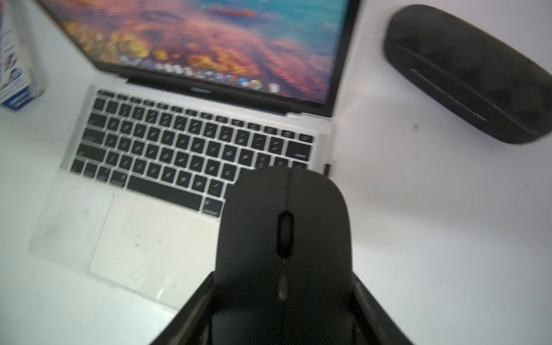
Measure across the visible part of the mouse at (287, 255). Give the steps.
True size ≈ 5.2 cm
Edge pixels: (216, 255), (351, 255)
Size in pixels = 351 - 216 = 135 px
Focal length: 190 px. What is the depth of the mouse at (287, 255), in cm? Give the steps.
Depth = focal length · true size / size in pixels = 190 · 5.2 / 135 = 7.3 cm
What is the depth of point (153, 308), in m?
0.202
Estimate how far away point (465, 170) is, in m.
0.184
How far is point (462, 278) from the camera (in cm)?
17.3
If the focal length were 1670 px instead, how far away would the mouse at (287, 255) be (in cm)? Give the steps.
Depth = focal length · true size / size in pixels = 1670 · 5.2 / 135 = 64.3 cm
